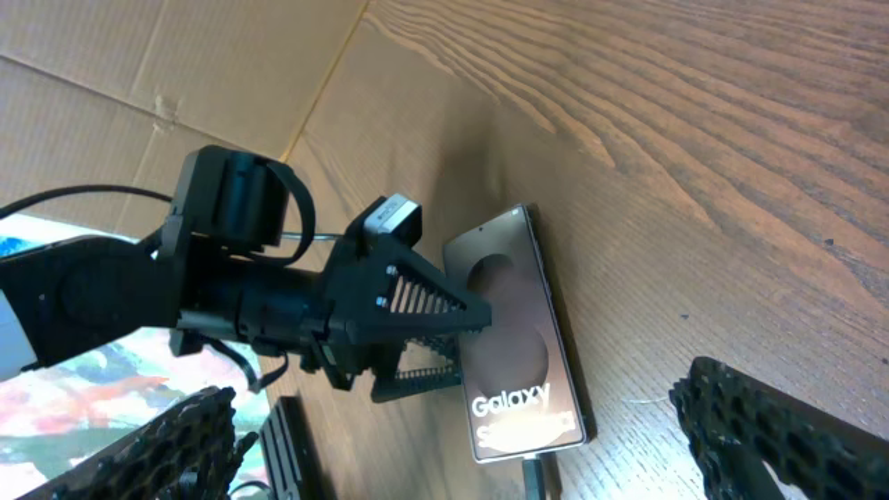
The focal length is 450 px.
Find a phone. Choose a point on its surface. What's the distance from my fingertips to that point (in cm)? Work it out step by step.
Where the fingertips would meet: pixel (439, 413), depth ≈ 9.5 cm
Phone: pixel (525, 418), depth ≈ 27.8 cm
Forward = object depth - fingertip depth = 27.8 - 9.5 = 18.3 cm
Right of the fingertips ≈ 5.3 cm
Down from the fingertips ≈ 7.1 cm
Distance = sqrt(forward^2 + right^2 + down^2) = sqrt(18.3^2 + 5.3^2 + 7.1^2) = 20.3 cm
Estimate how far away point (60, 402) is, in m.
0.80
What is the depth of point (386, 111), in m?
0.52
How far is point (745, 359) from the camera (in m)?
0.21
